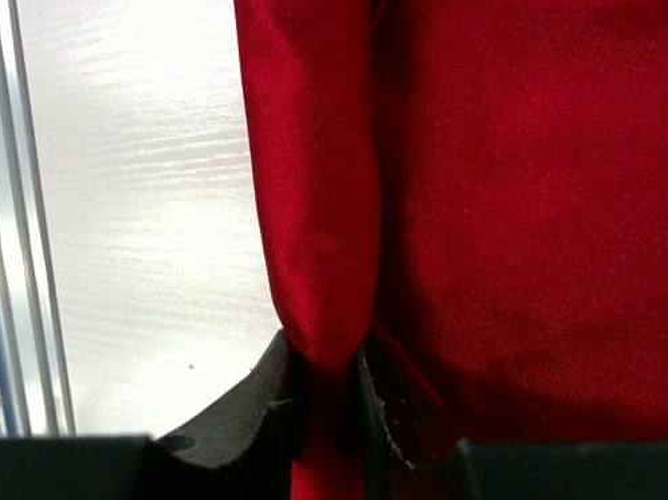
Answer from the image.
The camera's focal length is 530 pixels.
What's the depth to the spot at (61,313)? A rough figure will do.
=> About 25 centimetres.
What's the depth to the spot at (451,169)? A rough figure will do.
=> About 13 centimetres.
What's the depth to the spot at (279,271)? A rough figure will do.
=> About 13 centimetres.
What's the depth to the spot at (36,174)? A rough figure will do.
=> About 24 centimetres.
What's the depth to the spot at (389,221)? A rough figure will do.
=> About 14 centimetres.
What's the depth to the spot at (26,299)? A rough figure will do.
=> About 26 centimetres.
